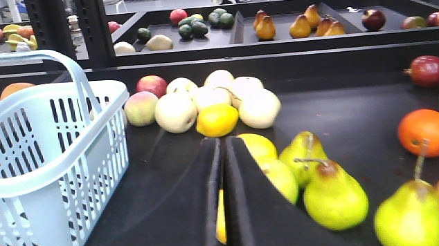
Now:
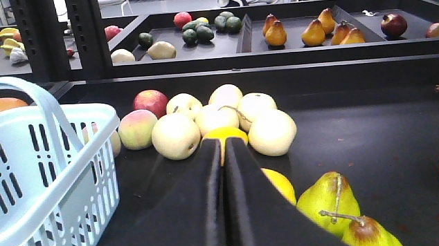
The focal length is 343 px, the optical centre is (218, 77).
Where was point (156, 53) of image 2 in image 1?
[155, 45]
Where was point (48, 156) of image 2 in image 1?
[67, 127]
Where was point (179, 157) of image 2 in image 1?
[179, 131]
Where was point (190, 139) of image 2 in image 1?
[188, 115]
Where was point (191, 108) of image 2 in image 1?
[188, 90]
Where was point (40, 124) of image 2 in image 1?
[60, 99]
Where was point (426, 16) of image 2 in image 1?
[403, 12]
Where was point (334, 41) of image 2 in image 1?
[317, 34]
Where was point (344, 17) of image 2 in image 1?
[328, 13]
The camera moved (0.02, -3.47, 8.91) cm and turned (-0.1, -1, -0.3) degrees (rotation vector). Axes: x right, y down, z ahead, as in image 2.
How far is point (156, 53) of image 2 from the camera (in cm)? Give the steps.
In image 1: (155, 45)
Lens distortion: small
Corrected for the turn = (155, 45) rotated by (0.1, 1, 0.3) degrees = (161, 44)
Disparity in y = 44 - 53 = -9 px, too small to triangulate
Depth ≈ 107.7 cm
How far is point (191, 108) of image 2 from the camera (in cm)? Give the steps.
In image 1: (188, 90)
Lens distortion: small
Corrected for the turn = (188, 90) rotated by (0.1, 1, 0.3) degrees = (194, 89)
Disparity in y = 89 - 108 = -19 px
Pixels from centre = 89 - 77 = 12 px
Depth = (focal length * move down - pixels from centre * move ahead) / disparity = (343 * (-3.47) - 12 * 8.91) / (-19) = (-1190.21 - 106.92) / (-19) = -1297.13 / (-19) = 68.3 cm
